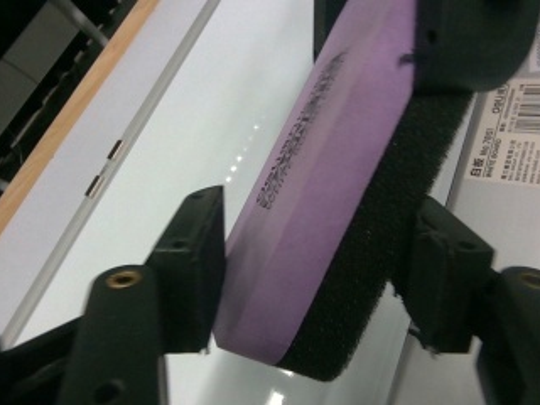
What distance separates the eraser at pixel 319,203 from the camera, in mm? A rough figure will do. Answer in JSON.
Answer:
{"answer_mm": 88}
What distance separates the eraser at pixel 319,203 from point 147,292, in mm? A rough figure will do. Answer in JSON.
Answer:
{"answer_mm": 44}
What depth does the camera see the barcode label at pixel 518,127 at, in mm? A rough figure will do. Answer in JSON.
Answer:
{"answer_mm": 157}
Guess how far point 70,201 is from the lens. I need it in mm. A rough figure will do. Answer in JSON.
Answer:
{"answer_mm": 309}
